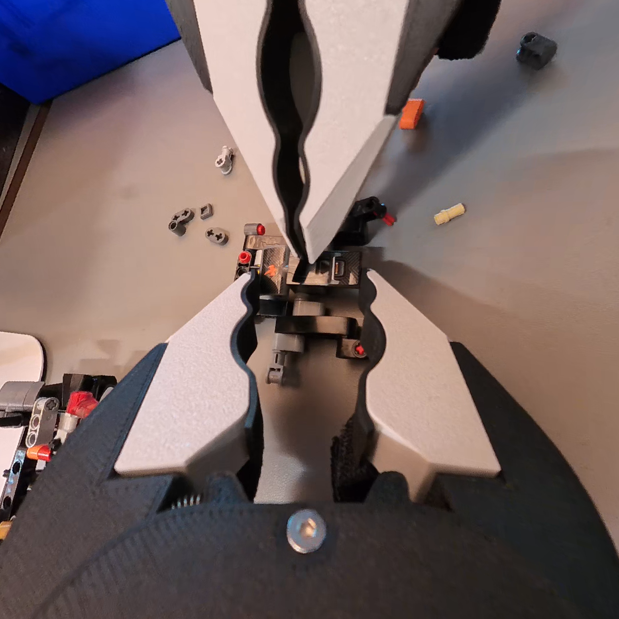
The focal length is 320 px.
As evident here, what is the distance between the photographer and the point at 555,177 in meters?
0.14

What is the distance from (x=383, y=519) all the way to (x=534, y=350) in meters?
0.10

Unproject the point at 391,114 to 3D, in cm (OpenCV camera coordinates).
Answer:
(2.1, -5.1, 8.4)

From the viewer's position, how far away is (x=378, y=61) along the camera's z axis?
0.252 ft

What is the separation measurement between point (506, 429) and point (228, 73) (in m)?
0.12

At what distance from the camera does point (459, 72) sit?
164mm

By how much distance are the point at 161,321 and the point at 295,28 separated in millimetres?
159

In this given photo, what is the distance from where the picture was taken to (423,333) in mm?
96

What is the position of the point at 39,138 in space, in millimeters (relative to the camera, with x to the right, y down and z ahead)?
(-261, -166, 308)

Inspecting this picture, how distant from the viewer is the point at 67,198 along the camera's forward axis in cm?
26.4

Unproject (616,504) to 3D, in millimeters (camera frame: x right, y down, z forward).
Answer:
(98, 62, 104)

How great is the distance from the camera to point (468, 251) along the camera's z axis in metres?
0.14

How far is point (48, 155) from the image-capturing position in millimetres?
294

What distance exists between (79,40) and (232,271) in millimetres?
260

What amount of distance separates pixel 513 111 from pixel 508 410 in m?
0.15

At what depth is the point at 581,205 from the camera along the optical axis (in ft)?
0.42

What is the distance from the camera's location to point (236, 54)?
9.0 cm

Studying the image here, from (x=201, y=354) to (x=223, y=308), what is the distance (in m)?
0.02
